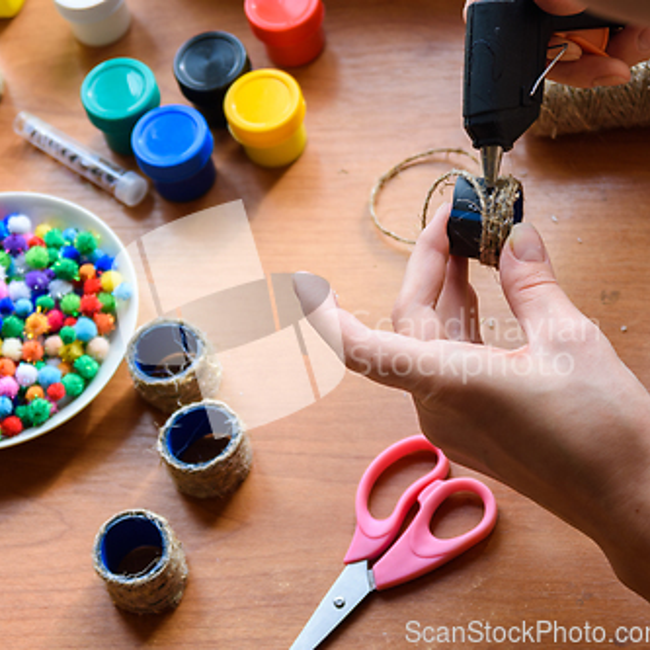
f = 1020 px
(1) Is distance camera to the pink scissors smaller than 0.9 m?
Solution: yes
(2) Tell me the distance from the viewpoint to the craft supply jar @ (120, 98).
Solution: 0.555 m
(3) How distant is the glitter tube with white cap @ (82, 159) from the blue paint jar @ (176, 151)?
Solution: 0.063 m
